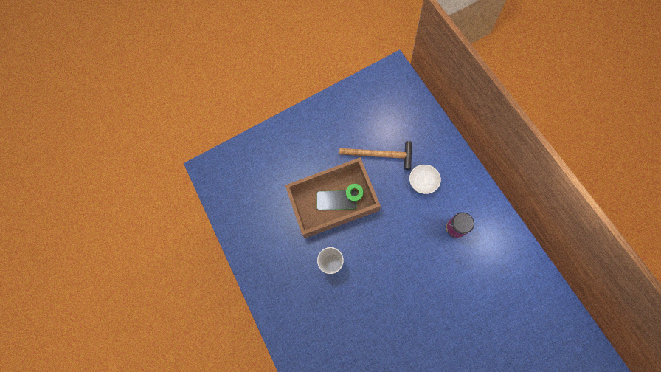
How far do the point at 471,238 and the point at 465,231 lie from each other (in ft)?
0.394

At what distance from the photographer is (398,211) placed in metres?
1.468

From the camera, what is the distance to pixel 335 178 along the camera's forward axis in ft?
4.989

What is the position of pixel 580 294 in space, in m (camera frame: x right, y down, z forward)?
(0.945, 0.409, 1.480)

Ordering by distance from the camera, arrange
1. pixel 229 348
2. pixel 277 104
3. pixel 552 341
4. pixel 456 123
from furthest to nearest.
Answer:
pixel 277 104 → pixel 229 348 → pixel 456 123 → pixel 552 341

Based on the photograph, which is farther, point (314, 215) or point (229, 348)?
point (229, 348)

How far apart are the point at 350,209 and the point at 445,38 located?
730 mm

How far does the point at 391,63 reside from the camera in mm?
1647

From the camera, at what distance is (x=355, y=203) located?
1478mm

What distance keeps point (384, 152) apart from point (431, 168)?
0.188 metres

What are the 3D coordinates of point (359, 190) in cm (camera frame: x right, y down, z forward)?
(10.9, 1.5, 146.1)

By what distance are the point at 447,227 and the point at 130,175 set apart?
2.055 meters

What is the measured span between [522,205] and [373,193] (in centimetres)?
61.8

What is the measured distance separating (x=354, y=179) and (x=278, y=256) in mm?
409

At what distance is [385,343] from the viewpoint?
4.404 feet

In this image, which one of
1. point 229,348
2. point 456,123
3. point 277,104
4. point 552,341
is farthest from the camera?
point 277,104

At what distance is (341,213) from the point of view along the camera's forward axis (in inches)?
58.24

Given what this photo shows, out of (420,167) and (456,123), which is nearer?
(420,167)

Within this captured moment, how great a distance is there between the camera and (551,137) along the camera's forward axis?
93.58 inches

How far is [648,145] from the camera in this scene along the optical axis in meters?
2.318

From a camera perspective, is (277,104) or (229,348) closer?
(229,348)

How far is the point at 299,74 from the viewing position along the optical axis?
8.655ft

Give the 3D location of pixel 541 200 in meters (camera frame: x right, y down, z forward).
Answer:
(0.756, 0.052, 1.404)
